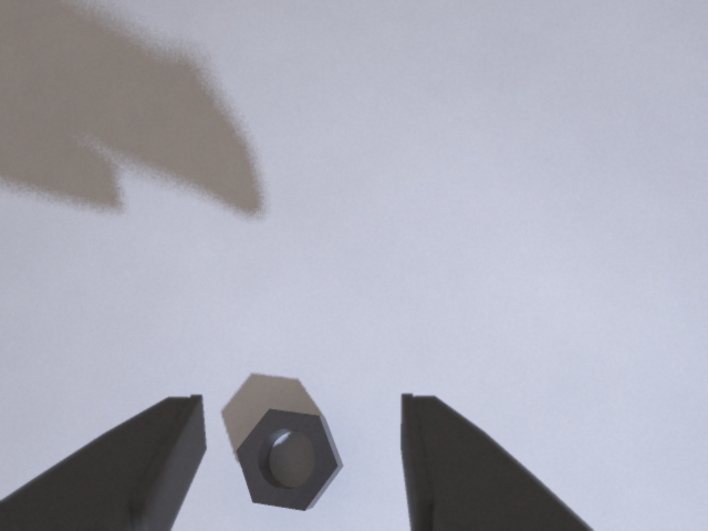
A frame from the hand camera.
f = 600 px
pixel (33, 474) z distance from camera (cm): 19
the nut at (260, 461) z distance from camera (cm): 17
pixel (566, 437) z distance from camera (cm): 18
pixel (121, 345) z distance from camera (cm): 20
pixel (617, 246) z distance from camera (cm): 19
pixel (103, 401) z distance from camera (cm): 19
